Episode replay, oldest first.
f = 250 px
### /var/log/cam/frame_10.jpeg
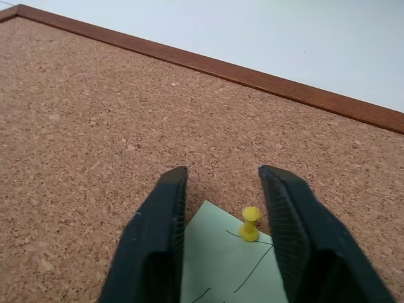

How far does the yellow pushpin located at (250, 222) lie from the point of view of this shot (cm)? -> 9.2 cm.
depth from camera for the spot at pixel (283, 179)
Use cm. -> 7.9 cm.
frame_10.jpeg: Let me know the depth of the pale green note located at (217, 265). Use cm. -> 9.0 cm.
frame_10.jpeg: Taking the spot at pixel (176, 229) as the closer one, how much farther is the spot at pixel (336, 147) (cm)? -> 6.4 cm.
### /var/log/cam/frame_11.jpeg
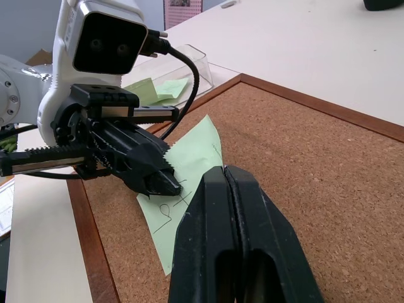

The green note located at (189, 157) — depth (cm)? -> 12.4 cm.
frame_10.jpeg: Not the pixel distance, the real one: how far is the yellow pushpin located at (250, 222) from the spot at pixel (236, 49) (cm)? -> 15.7 cm.
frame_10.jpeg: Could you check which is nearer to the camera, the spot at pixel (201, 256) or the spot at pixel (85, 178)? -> The spot at pixel (201, 256).
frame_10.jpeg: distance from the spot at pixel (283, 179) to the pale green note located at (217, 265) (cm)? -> 4.0 cm.
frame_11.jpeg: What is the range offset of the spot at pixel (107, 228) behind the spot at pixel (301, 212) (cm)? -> 4.6 cm.
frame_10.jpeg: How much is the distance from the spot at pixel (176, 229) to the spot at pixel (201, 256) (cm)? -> 3.5 cm.
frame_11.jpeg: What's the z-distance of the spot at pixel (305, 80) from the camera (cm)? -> 32.9 cm.
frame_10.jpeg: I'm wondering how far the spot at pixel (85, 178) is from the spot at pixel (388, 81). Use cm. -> 20.9 cm.
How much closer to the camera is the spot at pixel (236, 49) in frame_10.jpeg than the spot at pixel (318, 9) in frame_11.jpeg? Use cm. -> 30.6 cm.
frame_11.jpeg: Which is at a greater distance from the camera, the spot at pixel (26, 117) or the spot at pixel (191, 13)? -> The spot at pixel (191, 13).
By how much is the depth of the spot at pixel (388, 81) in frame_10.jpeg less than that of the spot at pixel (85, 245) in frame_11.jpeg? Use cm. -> 5.2 cm.
